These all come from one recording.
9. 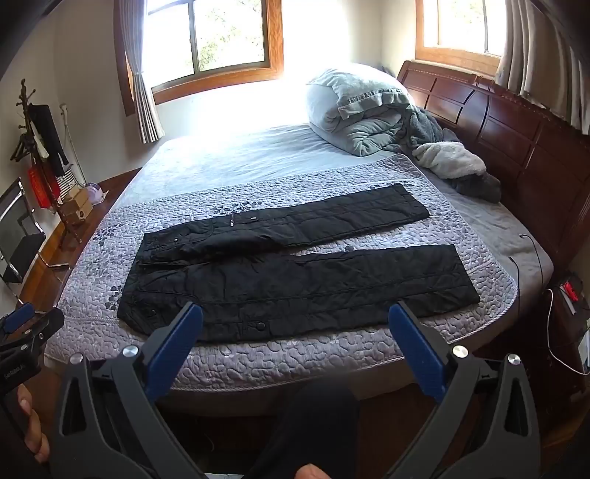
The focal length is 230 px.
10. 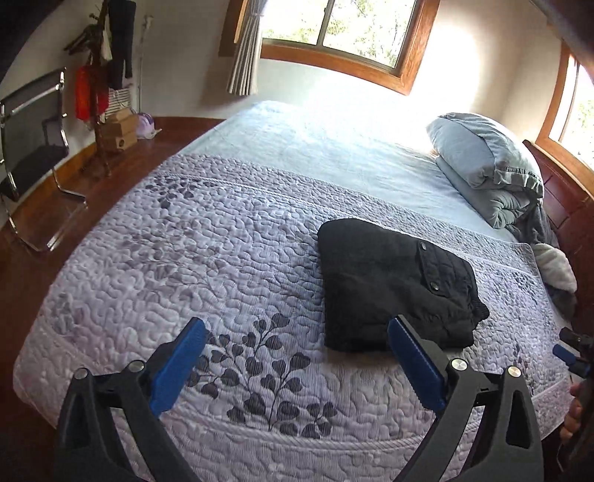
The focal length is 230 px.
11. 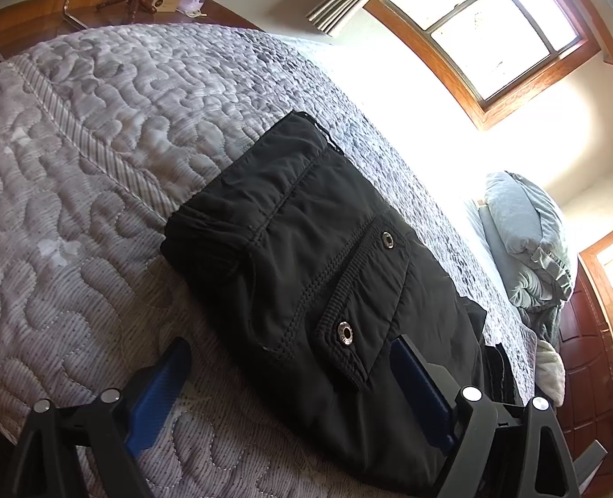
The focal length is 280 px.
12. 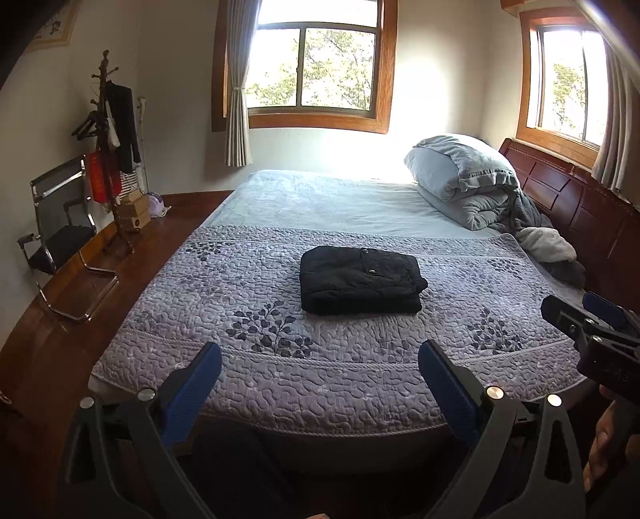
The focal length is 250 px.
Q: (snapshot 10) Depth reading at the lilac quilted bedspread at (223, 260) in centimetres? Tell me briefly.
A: 36.7 cm from the camera.
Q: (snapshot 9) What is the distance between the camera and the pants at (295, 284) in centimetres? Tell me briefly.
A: That's 53.2 cm.
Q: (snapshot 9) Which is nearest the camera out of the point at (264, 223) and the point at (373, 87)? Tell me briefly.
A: The point at (264, 223), it seems.
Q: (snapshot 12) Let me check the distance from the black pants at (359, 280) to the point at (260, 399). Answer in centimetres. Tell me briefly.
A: Roughly 36.2 cm in a straight line.
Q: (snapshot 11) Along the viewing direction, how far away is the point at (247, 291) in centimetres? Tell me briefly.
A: 9.7 cm or so.
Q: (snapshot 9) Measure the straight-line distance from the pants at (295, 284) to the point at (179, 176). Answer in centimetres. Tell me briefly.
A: The distance is about 93.2 cm.
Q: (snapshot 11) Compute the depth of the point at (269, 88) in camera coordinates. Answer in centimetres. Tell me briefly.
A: 30.1 cm, roughly.
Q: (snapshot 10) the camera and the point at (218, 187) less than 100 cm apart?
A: yes
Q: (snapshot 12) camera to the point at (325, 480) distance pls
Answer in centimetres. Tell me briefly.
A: Looks like 49.0 cm.
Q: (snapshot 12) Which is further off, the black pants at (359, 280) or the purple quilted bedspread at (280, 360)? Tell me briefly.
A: The black pants is further.
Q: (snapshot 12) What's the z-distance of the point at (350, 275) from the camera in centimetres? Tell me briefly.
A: Its depth is about 61.8 cm.
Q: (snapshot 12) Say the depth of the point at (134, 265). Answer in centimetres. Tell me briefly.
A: I'd say 152.1 cm.
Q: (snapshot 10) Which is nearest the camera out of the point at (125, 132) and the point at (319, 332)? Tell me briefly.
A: I'd say the point at (319, 332).
